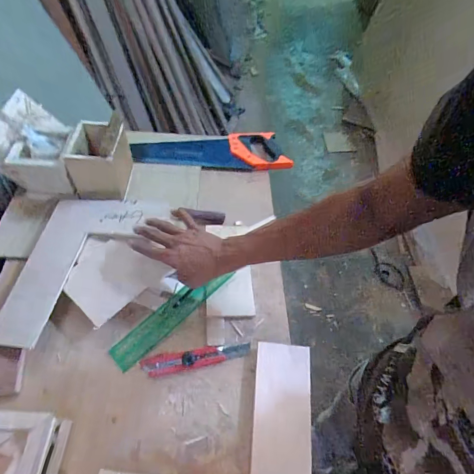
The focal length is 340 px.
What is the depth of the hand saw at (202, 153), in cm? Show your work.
Edge pixels: (132, 155), (280, 150)
True size across the line of sight ≈ 36.5 cm
Apparent size = √((280 - 132)² + (155 - 150)²) = 148 px
Depth = focal length · true size / apparent size = 340 · 36.5 / 148 = 83.9 cm
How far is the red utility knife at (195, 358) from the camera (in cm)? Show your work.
Edge pixels: (142, 369), (251, 347)
True size across the line of sight ≈ 18.3 cm
Apparent size = √((251 - 142)² + (369 - 347)²) = 111 px
Depth = focal length · true size / apparent size = 340 · 18.3 / 111 = 56.1 cm
